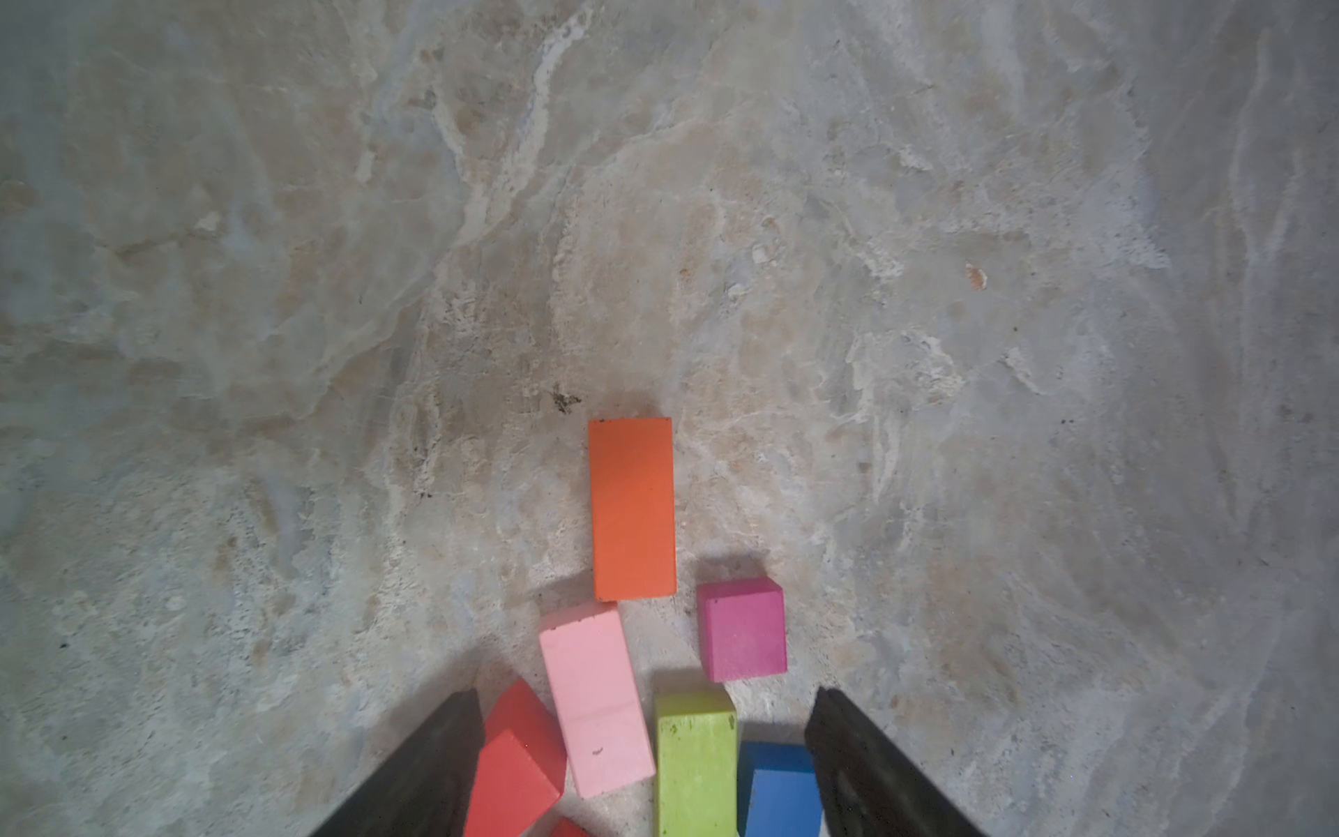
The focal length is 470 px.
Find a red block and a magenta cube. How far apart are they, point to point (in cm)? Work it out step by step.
Red block: at (523, 759), depth ≈ 14.9 cm
Magenta cube: at (741, 608), depth ≈ 17.0 cm
Offset in the image plane ≈ 8.2 cm
Depth offset = 17.0 − 14.9 = 2.1 cm
Total distance = √(offset in the image plane² + depth offset²) = √(8.2² + 2.1²) = 8.5 cm
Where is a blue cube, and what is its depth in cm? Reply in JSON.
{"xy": [778, 786], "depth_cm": 17.7}
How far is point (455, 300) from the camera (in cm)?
16.6
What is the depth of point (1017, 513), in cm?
19.9
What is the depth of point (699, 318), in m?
0.178
